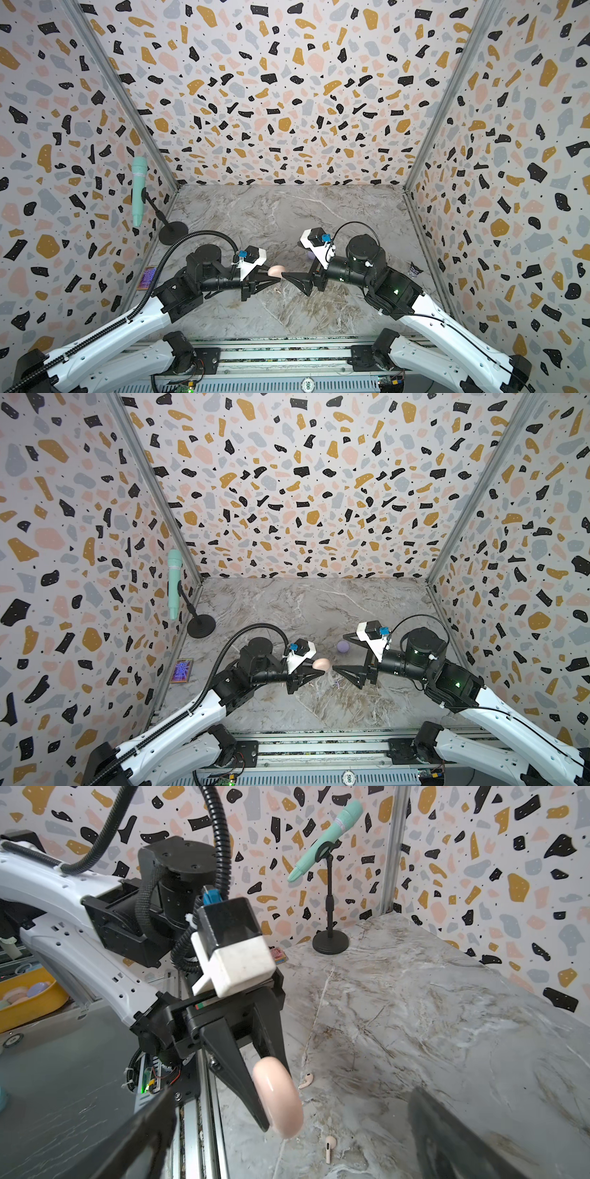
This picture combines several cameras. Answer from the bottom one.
Input: From where this photo was taken, how far away is the pink case at (277, 1097)?
A. 12 inches B. 24 inches C. 6 inches
Output: C
